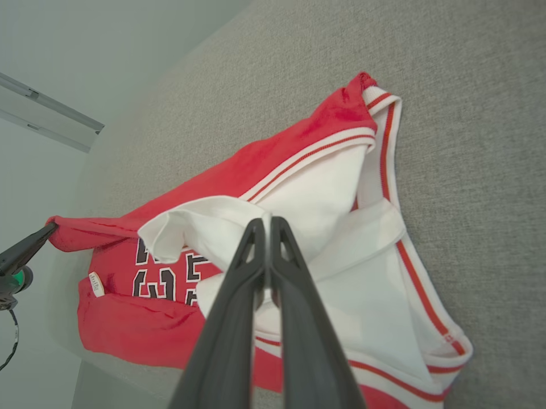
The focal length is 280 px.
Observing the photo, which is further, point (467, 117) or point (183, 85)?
point (183, 85)

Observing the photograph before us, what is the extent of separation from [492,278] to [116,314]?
13.70 inches

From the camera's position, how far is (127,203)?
422 mm

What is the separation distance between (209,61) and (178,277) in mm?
274

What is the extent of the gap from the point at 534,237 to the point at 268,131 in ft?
0.59

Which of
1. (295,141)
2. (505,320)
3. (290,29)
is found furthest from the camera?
(290,29)

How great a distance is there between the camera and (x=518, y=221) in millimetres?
123

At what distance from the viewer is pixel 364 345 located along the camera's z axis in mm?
130

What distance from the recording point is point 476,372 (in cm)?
12.6

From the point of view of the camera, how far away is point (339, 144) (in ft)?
0.48

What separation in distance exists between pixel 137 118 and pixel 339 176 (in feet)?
1.58

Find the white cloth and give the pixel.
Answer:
(201, 224)

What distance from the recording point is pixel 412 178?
154mm

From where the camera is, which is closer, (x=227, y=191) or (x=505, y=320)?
(x=505, y=320)

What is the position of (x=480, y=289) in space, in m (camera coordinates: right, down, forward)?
(0.093, 0.038, 0.128)

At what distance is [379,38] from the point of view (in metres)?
0.19

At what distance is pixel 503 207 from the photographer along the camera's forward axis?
0.13 m

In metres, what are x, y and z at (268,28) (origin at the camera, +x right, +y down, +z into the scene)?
(-0.005, -0.179, 0.281)
